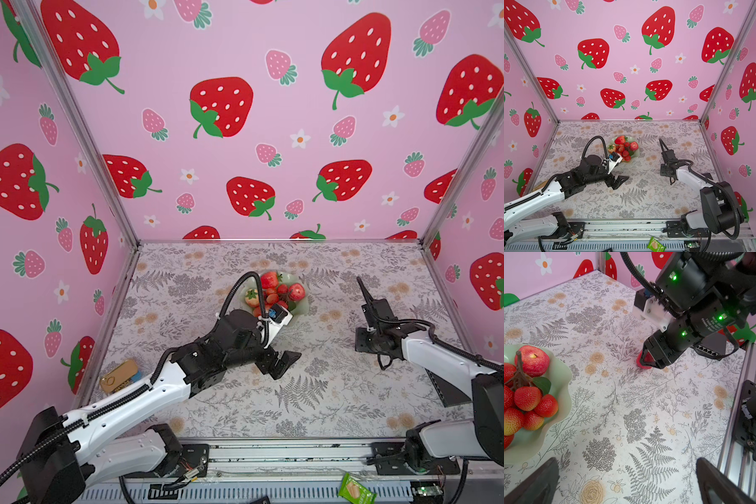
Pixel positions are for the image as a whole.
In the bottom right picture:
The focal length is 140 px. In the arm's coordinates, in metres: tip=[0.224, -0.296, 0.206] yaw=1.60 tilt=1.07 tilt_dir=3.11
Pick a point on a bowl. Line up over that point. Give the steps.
Bowl: pixel (526, 443)
Where the gripper would land: (615, 479)
Offset right in the image ~ -0.158 m
Offset up in the image ~ 0.049 m
Image right, in the arm's axes = (cos(yaw), sin(yaw)) = (cos(1.60), sin(1.60)) = (-0.029, 1.000)
Image up, in the arm's axes = (-sin(yaw), cos(yaw)) = (-1.000, -0.029)
Move = offset right * image right + offset up * image up = -0.158 * (-0.029, 1.000) + 0.049 * (-1.000, -0.029) = (-0.044, -0.159) m
New position = tip + move = (0.224, -0.296) + (-0.044, -0.159) = (0.180, -0.455) m
Distance to move = sqrt((-0.044)**2 + (-0.159)**2) = 0.165 m
Lined up to begin with (within 0.02 m)? 0.165 >= 0.02, so no
